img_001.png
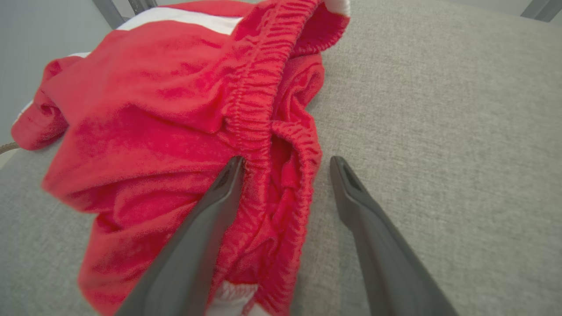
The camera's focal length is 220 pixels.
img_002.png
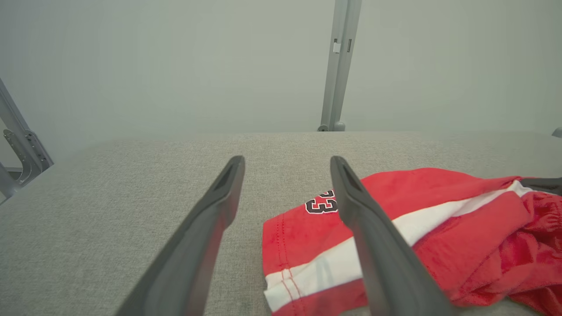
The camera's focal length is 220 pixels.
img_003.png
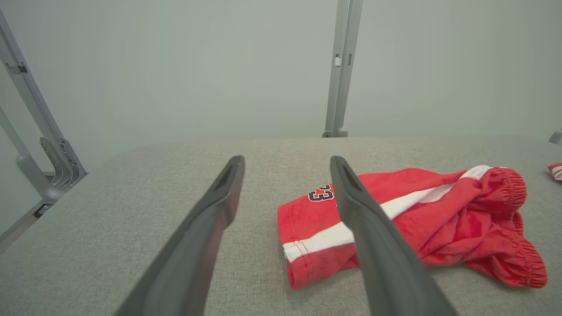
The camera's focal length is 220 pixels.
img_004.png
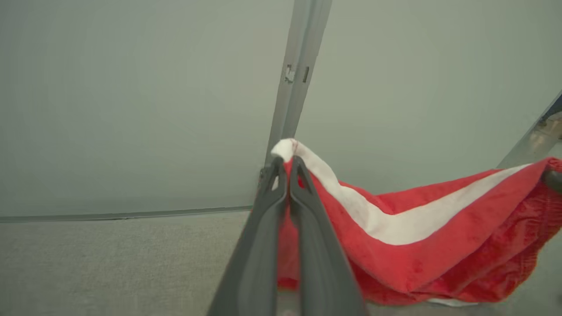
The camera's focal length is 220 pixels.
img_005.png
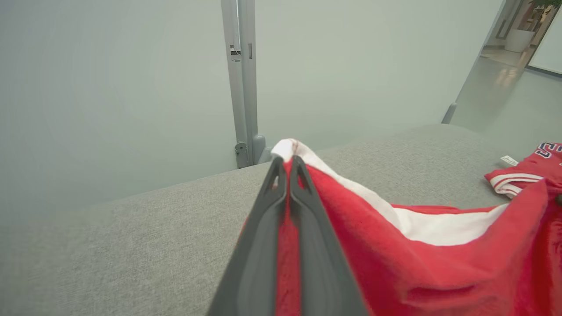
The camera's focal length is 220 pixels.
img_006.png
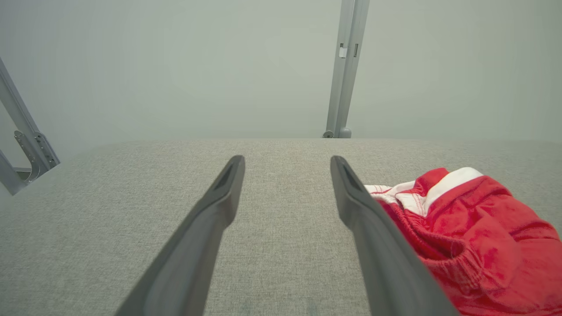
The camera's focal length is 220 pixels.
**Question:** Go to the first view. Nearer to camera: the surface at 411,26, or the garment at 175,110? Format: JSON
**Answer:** {"result": "garment at 175,110"}

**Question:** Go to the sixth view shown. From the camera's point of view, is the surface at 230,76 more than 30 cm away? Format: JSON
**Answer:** {"result": true}

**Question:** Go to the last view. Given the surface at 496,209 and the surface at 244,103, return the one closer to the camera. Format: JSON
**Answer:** {"result": "surface at 496,209"}

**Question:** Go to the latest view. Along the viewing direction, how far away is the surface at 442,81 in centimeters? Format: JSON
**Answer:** {"result_cm": 64.1}

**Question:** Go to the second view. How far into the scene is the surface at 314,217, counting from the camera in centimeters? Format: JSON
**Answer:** {"result_cm": 19.2}

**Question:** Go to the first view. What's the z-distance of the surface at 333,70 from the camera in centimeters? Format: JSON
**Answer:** {"result_cm": 14.9}

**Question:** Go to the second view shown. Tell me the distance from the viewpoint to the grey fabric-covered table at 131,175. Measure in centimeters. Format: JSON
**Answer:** {"result_cm": 28.7}

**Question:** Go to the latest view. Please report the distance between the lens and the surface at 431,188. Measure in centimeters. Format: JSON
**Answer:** {"result_cm": 19.9}

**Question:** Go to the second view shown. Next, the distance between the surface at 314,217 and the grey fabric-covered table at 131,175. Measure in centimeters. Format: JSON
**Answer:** {"result_cm": 25.3}

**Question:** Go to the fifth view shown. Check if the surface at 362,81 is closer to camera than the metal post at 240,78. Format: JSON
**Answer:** {"result": false}

